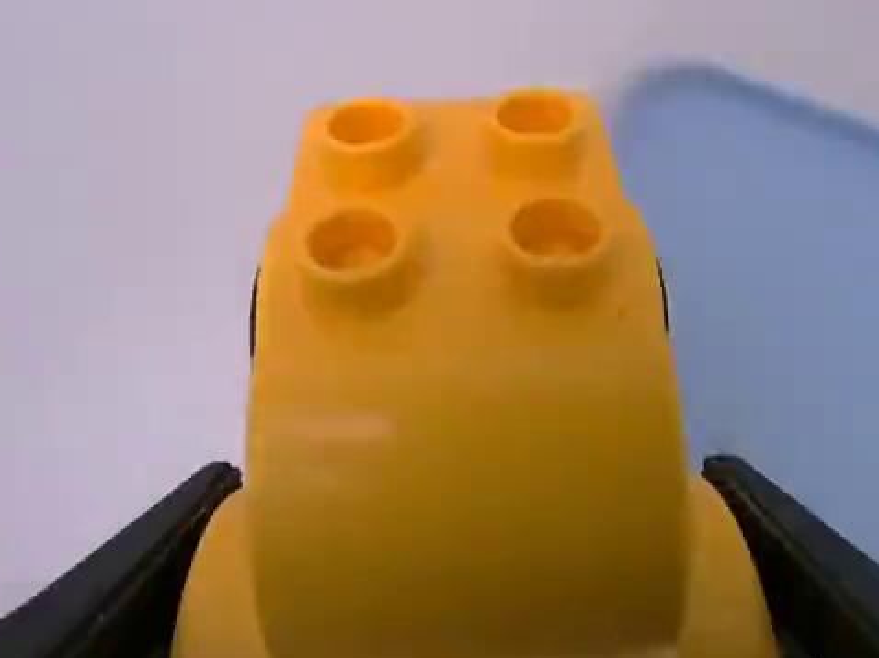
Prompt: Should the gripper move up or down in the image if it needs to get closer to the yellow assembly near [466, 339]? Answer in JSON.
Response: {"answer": "up"}

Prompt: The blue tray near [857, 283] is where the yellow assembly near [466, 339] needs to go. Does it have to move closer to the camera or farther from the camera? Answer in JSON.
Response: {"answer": "farther"}

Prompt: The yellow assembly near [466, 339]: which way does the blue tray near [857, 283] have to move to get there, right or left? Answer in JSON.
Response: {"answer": "left"}

